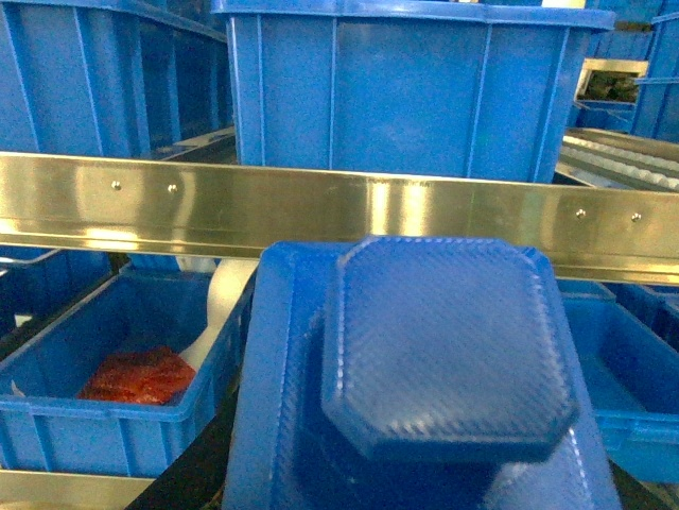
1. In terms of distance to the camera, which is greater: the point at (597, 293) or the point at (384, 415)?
the point at (597, 293)
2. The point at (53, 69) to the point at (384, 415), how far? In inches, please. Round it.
approx. 19 in
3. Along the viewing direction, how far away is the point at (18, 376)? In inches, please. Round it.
approx. 29 in
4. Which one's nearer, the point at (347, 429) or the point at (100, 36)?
the point at (347, 429)
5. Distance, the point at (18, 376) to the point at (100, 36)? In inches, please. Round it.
approx. 25 in
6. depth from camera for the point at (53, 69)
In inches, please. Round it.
approx. 15 in
